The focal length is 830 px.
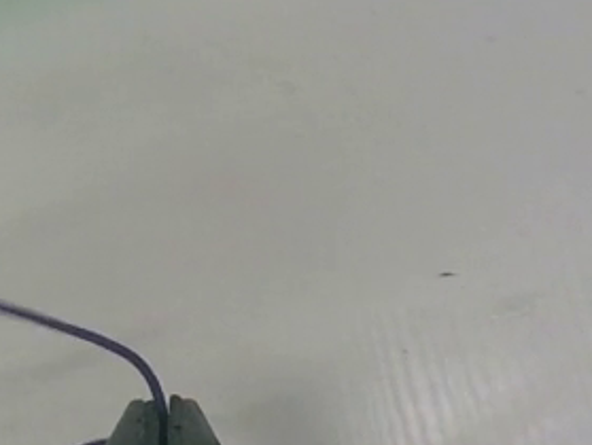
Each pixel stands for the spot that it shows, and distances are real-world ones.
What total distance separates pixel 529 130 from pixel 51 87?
166 mm

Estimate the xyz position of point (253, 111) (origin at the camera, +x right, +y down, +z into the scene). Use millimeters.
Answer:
(-16, -38, 296)

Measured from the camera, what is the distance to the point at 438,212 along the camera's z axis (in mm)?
285

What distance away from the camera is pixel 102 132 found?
29.5 cm

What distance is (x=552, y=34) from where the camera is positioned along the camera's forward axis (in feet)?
0.988

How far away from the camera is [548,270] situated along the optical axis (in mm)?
279

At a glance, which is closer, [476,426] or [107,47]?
[476,426]

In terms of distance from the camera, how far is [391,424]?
10.47 inches

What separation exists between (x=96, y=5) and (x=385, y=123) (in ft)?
0.375

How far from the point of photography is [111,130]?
295mm

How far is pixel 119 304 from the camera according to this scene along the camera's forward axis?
0.278m

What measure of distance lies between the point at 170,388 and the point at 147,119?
0.096m

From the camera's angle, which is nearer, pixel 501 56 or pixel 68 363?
pixel 68 363

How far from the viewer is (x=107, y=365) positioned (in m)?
0.272

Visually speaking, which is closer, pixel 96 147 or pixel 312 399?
pixel 312 399

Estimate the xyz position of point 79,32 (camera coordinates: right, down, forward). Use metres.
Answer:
(-0.080, -0.070, 0.306)

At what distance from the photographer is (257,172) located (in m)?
0.290

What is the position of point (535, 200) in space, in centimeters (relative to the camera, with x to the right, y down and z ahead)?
(7.7, -0.6, 28.6)

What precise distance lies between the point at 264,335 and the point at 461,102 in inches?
4.05

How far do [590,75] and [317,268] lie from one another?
0.363 feet

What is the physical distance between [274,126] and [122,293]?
7.8cm
